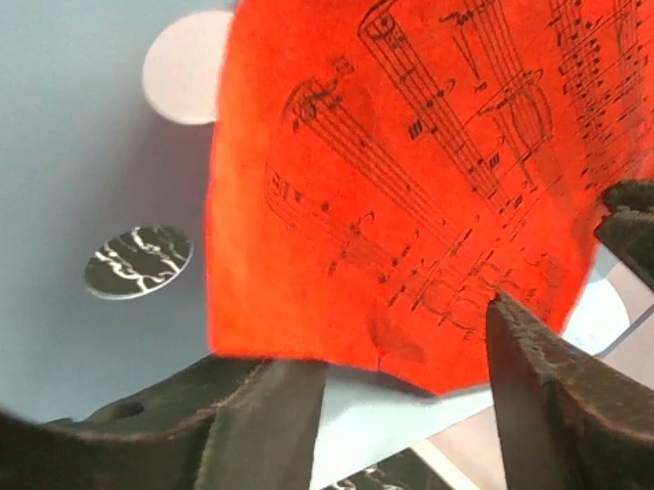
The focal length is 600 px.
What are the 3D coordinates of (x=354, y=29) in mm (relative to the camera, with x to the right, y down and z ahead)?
(5, -39, 107)

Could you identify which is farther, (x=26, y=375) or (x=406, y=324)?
(x=406, y=324)

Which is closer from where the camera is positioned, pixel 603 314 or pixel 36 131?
pixel 36 131

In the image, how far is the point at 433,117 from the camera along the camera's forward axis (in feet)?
0.435

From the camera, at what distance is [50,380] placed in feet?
0.424

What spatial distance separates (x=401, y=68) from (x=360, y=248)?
43mm

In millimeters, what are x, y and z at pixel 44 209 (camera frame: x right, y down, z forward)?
(-44, -6, 100)

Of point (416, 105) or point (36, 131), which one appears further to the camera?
point (416, 105)

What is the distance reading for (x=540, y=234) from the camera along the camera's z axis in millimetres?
202

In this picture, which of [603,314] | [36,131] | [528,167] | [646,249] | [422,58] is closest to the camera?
[36,131]

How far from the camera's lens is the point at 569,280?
0.235 metres

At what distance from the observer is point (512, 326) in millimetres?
111

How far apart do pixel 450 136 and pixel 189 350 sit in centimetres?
8.0

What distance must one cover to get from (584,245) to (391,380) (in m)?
0.101

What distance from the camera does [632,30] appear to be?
0.148m

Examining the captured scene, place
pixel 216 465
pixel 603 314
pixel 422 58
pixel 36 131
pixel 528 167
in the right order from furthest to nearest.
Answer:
pixel 603 314
pixel 528 167
pixel 422 58
pixel 36 131
pixel 216 465

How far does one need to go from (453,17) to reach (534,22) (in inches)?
0.95

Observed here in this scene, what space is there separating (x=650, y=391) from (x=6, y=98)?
97 millimetres

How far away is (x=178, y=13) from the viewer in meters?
0.088

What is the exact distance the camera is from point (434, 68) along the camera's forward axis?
123mm

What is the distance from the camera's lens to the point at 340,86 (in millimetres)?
112

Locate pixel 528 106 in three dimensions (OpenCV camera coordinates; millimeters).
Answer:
(53, -36, 149)
